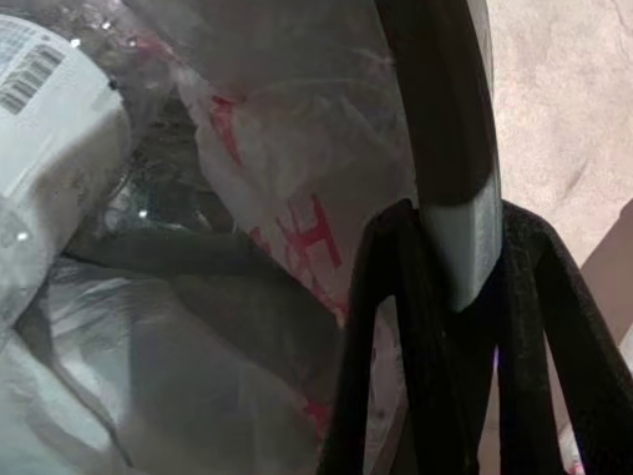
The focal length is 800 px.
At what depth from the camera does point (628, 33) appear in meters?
0.416

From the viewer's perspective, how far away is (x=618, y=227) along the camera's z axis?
0.435 meters

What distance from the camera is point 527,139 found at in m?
0.429

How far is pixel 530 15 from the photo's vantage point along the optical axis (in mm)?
415

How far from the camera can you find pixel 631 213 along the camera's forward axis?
434 mm

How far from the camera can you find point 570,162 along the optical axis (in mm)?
430

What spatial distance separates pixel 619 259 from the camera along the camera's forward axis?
1.440ft
